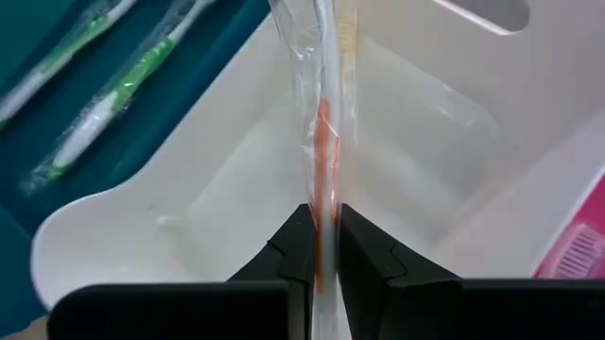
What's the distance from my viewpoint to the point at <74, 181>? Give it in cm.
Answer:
20.3 cm.
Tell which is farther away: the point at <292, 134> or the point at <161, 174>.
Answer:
The point at <292, 134>.
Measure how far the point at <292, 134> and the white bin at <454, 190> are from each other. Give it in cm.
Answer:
9.6 cm.
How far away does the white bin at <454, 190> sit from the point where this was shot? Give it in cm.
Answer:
16.6 cm.
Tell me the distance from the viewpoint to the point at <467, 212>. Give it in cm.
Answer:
16.1 cm.
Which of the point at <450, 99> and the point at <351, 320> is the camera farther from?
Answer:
The point at <450, 99>.
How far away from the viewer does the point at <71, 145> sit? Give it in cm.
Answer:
20.1 cm.
